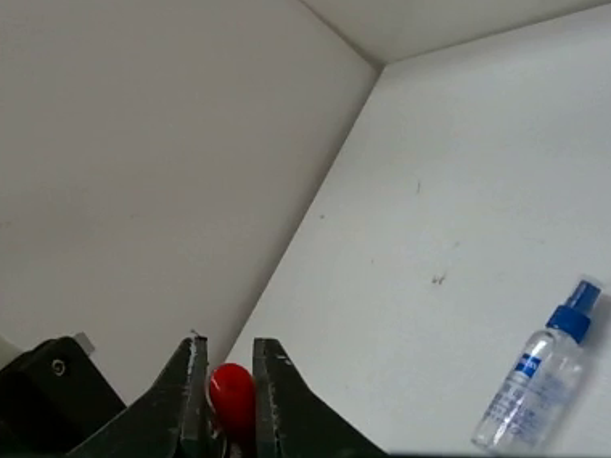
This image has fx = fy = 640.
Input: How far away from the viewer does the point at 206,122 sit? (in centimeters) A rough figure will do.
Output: 76 cm.
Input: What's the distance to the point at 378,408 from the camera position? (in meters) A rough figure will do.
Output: 0.54 m.
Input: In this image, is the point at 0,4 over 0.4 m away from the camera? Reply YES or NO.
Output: YES.
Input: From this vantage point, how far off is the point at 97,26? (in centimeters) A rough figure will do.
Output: 68 cm.
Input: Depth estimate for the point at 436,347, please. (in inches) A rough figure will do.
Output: 21 in.
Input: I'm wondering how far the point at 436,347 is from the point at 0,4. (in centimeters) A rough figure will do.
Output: 54 cm.
